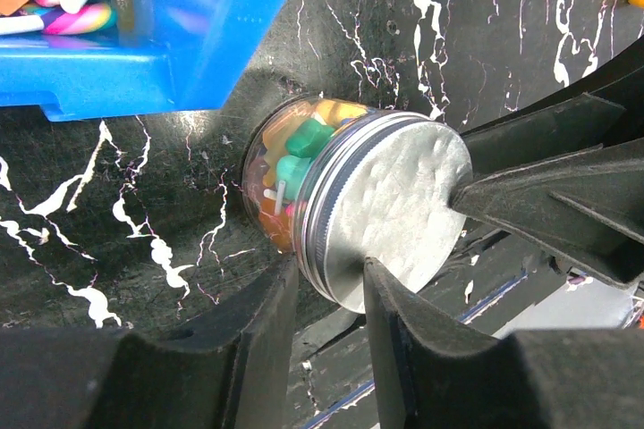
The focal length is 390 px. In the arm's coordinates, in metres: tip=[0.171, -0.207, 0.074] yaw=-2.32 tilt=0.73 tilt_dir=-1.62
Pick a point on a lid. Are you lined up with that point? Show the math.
Lid: pixel (392, 210)
Where the gripper would land, going straight down: (328, 264)
Offset right in the image ≈ 0.022 m
Offset up in the image ≈ 0.020 m
Image right, in the arm's axes = (cos(yaw), sin(yaw)) = (cos(-2.32), sin(-2.32)) = (-0.681, -0.732)
Image up, in the arm's axes = (-sin(yaw), cos(yaw)) = (0.732, -0.681)
Move = offset right · image right + offset up · image up = 0.022 · (-0.681, -0.732) + 0.020 · (0.732, -0.681) = (0.000, -0.030) m
New position = tip + move = (0.171, -0.207) + (0.000, -0.030) = (0.171, -0.237) m
Distance to move = √(0.000² + (-0.030)²) = 0.030 m
Lined up (within 0.02 m)? 0.030 ≥ 0.02, so no
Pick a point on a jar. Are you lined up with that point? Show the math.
Jar: pixel (271, 192)
Where the gripper would land, going straight down: (328, 264)
Offset right in the image ≈ -0.010 m
Offset up in the image ≈ 0.023 m
Image right, in the arm's axes = (cos(yaw), sin(yaw)) = (cos(-2.32), sin(-2.32)) = (-0.681, -0.732)
Image up, in the arm's axes = (-sin(yaw), cos(yaw)) = (0.732, -0.681)
Move = offset right · image right + offset up · image up = -0.010 · (-0.681, -0.732) + 0.023 · (0.732, -0.681) = (0.024, -0.008) m
New position = tip + move = (0.171, -0.207) + (0.024, -0.008) = (0.195, -0.215) m
Distance to move = √(0.024² + (-0.008)²) = 0.025 m
Lined up (within 0.02 m)? 0.025 ≥ 0.02, so no
